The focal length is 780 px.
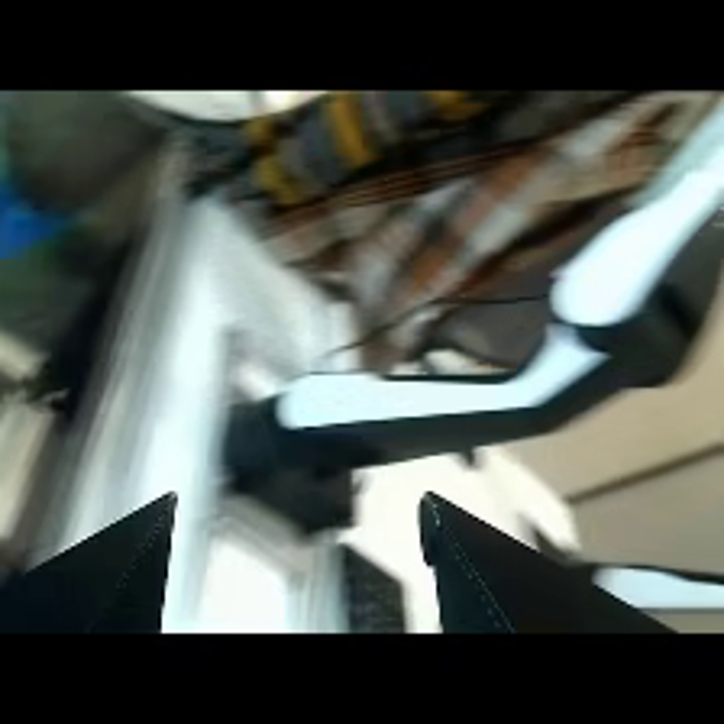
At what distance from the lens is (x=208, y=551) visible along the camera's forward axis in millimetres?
693

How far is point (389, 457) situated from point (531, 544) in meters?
0.826

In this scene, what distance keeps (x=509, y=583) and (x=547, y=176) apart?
816 mm

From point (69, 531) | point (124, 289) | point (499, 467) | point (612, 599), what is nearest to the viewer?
point (612, 599)

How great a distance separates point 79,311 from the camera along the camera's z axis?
0.770 meters

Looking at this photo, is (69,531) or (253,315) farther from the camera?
(253,315)

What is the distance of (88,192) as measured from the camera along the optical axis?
0.891 meters

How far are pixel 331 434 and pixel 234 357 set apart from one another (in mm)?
302

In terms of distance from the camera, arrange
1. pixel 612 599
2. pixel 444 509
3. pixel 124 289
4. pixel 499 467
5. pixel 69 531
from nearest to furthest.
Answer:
1. pixel 612 599
2. pixel 444 509
3. pixel 69 531
4. pixel 124 289
5. pixel 499 467

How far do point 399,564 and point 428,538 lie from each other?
2.645ft

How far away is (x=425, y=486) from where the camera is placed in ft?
3.595

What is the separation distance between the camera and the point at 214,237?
3.347ft

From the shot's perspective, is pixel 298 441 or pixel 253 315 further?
pixel 253 315

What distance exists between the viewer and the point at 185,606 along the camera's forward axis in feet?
2.092

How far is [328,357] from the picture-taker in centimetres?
108.9

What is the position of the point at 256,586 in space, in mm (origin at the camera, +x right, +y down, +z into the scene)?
(-71, 195, 722)

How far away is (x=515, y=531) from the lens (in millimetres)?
1283

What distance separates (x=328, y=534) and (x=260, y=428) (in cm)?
16.2

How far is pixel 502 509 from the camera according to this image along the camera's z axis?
4.209 ft

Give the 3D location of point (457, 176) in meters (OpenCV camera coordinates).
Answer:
(0.145, -0.236, 0.909)

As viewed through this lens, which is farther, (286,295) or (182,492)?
(286,295)

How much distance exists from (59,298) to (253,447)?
0.241 m

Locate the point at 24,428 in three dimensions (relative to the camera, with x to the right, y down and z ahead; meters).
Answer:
(-0.250, 0.041, 0.626)
